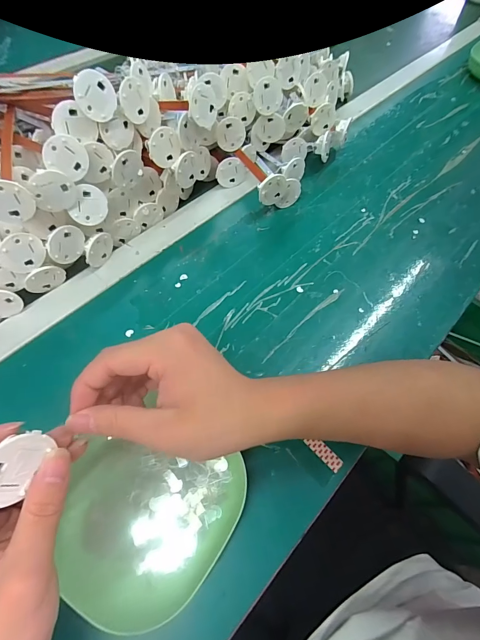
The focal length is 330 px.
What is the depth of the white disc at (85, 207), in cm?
33.5
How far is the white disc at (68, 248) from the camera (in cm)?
33.2
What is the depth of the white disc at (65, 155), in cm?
30.3
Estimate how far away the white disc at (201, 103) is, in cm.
34.5
